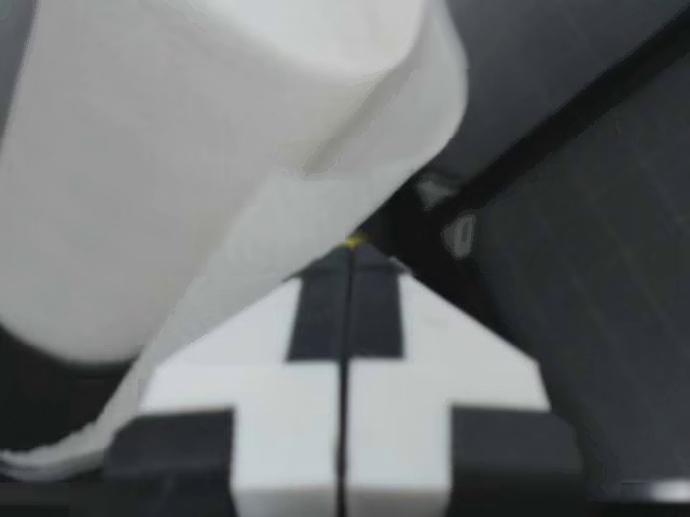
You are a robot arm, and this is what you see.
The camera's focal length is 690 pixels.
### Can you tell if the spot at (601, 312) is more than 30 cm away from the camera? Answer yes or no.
Yes.

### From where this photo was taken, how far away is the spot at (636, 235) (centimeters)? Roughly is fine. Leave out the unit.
51

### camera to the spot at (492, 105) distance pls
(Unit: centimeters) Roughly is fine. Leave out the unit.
56

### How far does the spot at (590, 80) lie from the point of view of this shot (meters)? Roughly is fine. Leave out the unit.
0.52

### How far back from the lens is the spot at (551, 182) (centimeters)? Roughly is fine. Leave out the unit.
56

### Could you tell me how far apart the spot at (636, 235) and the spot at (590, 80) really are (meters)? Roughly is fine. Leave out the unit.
0.12

